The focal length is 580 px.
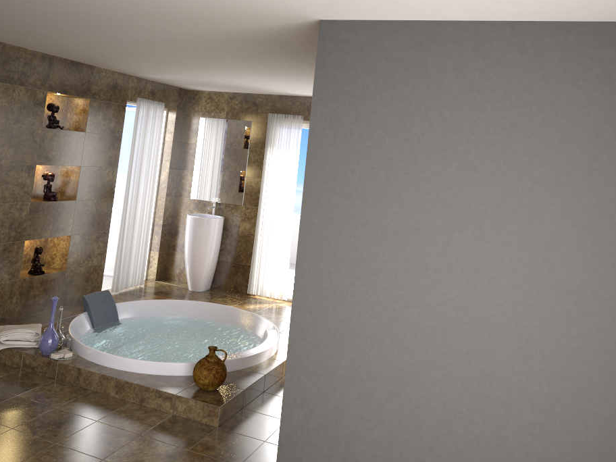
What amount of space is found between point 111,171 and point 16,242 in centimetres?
134

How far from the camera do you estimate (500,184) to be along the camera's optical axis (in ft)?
9.00

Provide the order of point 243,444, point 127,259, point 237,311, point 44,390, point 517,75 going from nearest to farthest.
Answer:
point 517,75 → point 243,444 → point 44,390 → point 237,311 → point 127,259

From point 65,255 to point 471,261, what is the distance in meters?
4.79

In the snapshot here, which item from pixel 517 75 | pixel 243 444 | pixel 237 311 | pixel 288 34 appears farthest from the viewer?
pixel 237 311

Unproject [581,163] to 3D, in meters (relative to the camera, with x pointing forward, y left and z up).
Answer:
(2.61, -1.23, 0.30)

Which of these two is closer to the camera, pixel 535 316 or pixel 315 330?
pixel 535 316

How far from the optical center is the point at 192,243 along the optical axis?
7.33 metres

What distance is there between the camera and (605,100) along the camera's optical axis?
8.34ft

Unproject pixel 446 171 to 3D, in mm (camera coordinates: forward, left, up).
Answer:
(2829, -668, 281)

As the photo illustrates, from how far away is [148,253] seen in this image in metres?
7.82

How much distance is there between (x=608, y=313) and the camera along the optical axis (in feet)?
8.66

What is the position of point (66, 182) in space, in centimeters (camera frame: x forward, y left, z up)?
(627, 255, 51)

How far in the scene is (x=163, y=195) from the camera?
772cm

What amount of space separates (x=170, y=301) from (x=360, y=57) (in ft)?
13.0

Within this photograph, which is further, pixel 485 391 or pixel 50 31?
pixel 50 31

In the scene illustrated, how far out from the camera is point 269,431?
13.5 ft

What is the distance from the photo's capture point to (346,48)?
2956mm

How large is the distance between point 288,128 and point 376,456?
474 cm

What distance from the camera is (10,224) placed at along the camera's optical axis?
5536mm

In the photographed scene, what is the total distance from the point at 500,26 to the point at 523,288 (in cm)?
122

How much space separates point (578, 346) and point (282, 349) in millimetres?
3000

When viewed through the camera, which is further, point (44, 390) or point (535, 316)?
point (44, 390)
